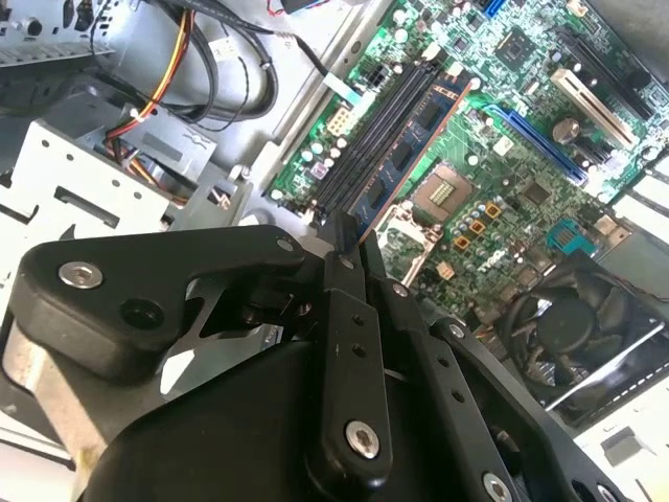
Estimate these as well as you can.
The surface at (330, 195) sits 33 cm from the camera.
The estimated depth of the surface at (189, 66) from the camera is 30 cm.
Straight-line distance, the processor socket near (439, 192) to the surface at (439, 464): 29 cm.
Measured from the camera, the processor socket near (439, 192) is 34 cm away.
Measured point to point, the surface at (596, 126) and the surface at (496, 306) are 17 cm apart.
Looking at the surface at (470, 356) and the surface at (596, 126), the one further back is the surface at (596, 126).
